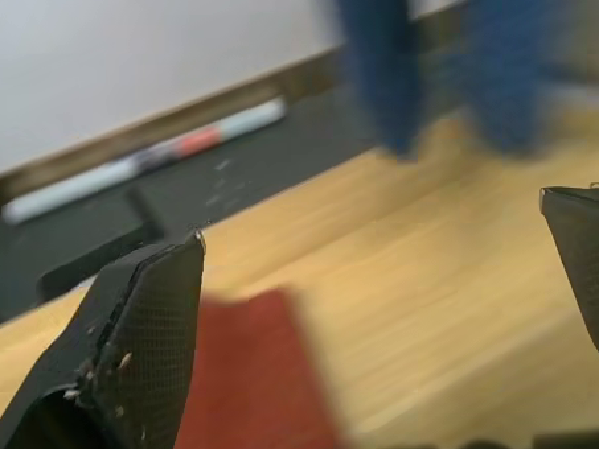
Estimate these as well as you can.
The z-distance from the camera to the spot at (426, 398) is one hundred sixty-five millimetres.
The z-distance from the camera to the spot at (148, 234) is nine hundred twenty-three millimetres.
The z-distance from the camera to the spot at (282, 287) is one hundred ninety-three millimetres.
The z-distance from the camera to the spot at (246, 297) is one hundred ninety-one millimetres.
The z-distance from the camera to the spot at (440, 320) is one hundred seventy-nine millimetres.
The z-distance from the camera to the spot at (598, 144) is two hundred ten millimetres.
The photo places the spot at (118, 421) at a depth of sixty-eight millimetres.
